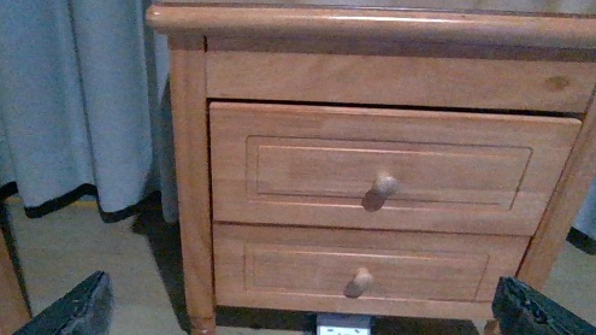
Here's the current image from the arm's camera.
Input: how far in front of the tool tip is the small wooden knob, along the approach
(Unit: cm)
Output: around 34.3 centimeters
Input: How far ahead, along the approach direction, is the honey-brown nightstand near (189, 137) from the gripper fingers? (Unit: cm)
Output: around 35.2 centimeters
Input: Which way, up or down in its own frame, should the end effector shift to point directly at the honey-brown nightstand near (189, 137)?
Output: down
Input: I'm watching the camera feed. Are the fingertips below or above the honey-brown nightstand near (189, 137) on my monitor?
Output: below
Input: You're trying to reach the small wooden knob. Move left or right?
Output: right
